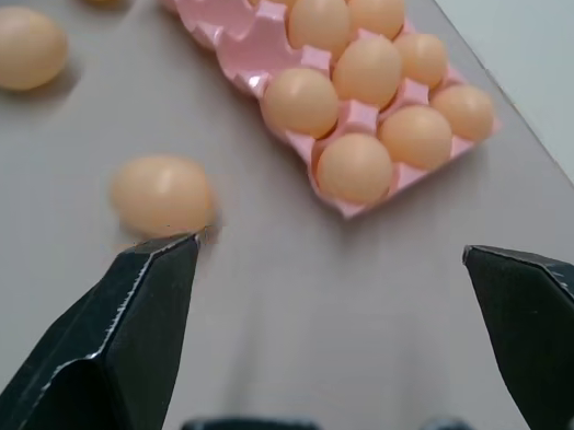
[request] Relative to the camera, is the spot at pixel (308, 248) farther off than the spot at pixel (147, 200)? True or false?
[reply] True.
[request] Estimate the distance that separates the spot at pixel (308, 248) and the spot at pixel (147, 200).
[reply] 8.3cm.
[request] Which one is more in the foreground, the spot at pixel (372, 202) or the spot at pixel (482, 274)?
[reply] The spot at pixel (482, 274).
